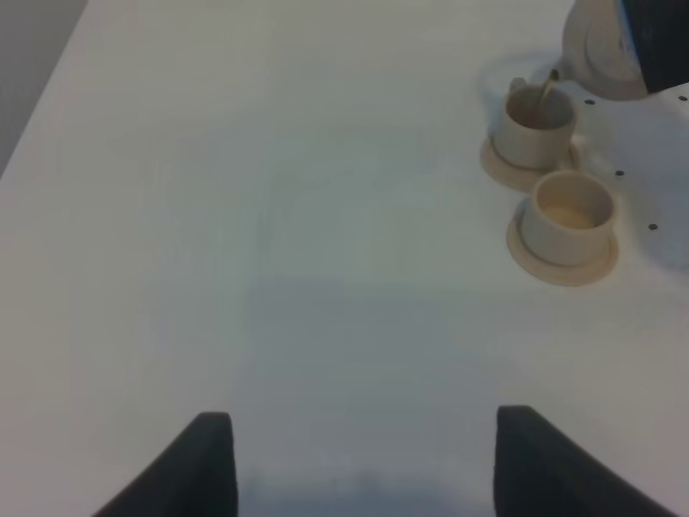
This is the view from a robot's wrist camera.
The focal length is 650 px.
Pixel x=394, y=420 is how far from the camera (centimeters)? 38.4 cm
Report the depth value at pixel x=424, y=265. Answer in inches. 17.7 in
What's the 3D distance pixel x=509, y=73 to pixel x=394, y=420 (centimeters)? 32.9 cm
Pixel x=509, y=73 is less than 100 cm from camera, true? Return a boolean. True
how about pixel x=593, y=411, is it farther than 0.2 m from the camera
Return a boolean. True
